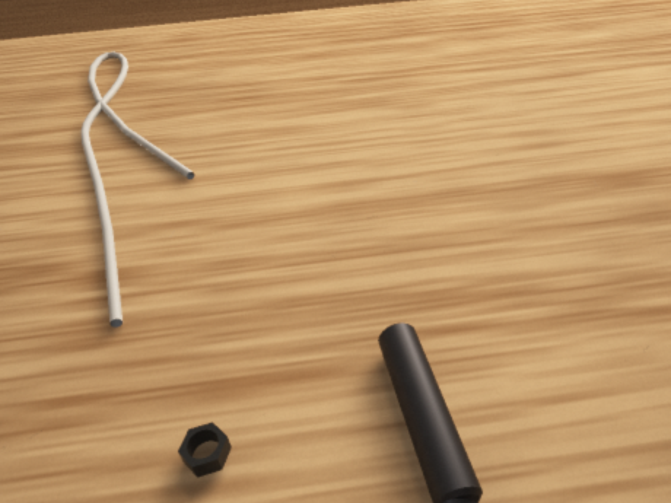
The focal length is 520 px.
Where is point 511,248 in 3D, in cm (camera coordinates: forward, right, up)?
(16.6, 5.7, 0.1)

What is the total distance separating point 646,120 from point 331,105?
0.461 ft

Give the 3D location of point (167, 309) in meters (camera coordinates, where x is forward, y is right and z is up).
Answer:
(0.156, -0.050, -0.017)

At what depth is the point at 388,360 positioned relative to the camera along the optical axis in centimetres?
12.7

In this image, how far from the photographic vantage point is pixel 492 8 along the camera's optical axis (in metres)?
0.354

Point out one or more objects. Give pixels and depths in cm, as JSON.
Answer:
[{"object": "nut", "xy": [197, 441], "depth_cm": 12.0}]

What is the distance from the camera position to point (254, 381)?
134mm

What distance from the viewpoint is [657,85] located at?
24.9 centimetres

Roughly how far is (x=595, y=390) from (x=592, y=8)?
0.309m

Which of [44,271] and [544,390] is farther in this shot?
[44,271]

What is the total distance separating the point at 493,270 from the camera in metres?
0.159

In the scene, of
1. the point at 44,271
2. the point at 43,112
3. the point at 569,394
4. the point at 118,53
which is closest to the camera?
the point at 569,394

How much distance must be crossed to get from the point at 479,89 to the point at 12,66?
10.95 inches

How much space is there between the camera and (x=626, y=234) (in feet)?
0.551

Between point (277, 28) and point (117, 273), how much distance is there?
240 millimetres

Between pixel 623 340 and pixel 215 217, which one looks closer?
pixel 623 340

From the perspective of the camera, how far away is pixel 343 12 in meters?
0.366

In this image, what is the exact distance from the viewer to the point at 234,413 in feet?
0.417
